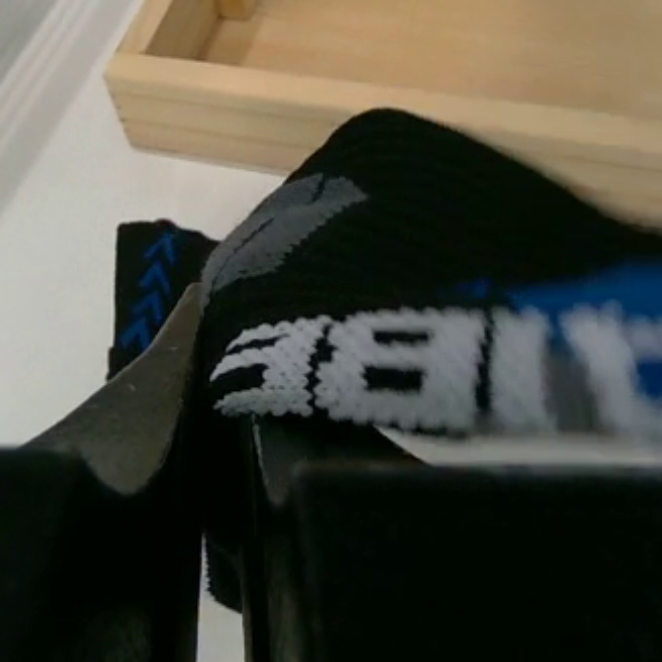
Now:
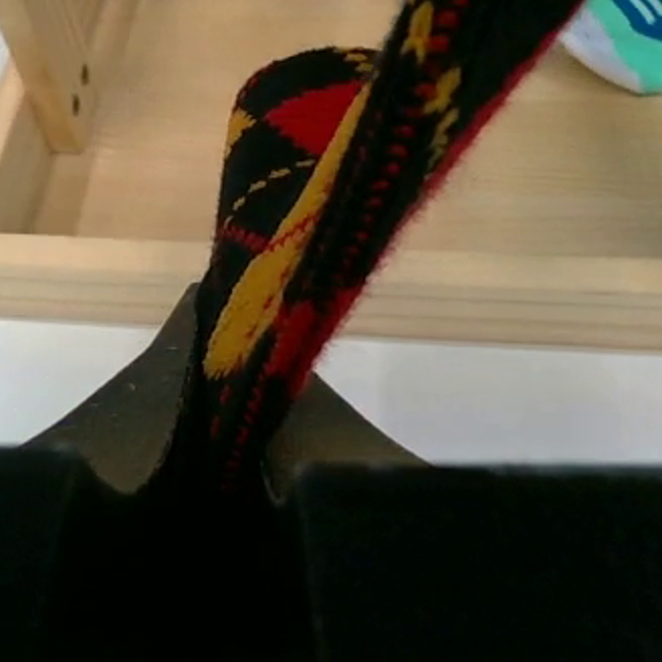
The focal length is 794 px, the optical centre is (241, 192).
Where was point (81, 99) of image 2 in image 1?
out of view
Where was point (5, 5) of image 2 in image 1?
out of view
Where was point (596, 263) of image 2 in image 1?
out of view
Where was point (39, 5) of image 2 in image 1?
out of view
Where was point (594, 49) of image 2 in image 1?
out of view
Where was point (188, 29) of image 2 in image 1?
out of view
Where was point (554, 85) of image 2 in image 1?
out of view
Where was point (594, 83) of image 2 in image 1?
out of view
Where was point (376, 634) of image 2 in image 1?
on the gripper
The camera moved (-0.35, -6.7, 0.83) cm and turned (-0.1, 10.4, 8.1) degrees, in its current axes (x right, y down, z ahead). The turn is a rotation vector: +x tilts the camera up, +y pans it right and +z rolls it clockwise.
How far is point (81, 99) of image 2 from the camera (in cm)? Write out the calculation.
Match in image 1: out of view, so can't triangulate
Estimated depth: about 40.7 cm
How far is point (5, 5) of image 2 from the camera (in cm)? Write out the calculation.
Match in image 1: out of view, so can't triangulate
Estimated depth: about 33.1 cm
